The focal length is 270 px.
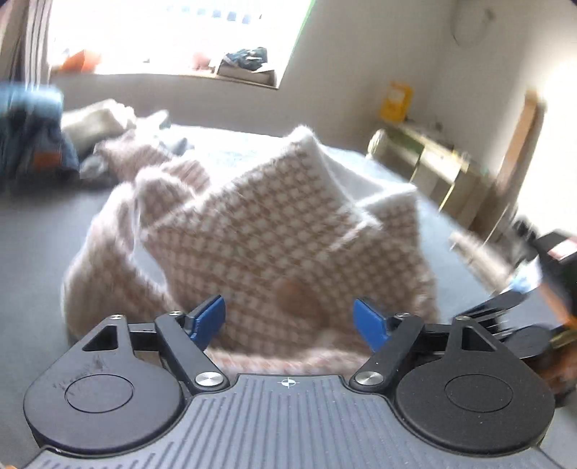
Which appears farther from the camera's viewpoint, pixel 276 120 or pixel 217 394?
pixel 276 120

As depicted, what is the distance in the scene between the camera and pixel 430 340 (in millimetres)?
80

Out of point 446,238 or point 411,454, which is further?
point 446,238

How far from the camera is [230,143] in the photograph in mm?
753

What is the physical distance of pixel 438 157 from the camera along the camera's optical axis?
1300 mm

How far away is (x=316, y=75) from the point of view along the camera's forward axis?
1.43 metres

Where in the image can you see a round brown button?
[296, 294]

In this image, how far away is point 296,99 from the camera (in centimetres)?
149.0

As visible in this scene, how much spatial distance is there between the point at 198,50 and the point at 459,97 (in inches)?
72.30

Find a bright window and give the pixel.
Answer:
(172, 32)

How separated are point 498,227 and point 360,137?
110.0 centimetres

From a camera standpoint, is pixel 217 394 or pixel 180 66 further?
pixel 180 66

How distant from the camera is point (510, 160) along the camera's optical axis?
45.90 inches

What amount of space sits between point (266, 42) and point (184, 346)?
2.13 m

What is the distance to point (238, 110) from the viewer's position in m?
1.41

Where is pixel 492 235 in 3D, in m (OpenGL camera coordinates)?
(1.182, 0.015, -1.265)

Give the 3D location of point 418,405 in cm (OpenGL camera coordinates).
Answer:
(3.0, -4.0, -5.0)

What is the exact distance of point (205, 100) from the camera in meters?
1.30

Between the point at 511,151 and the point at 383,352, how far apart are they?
5.798 feet
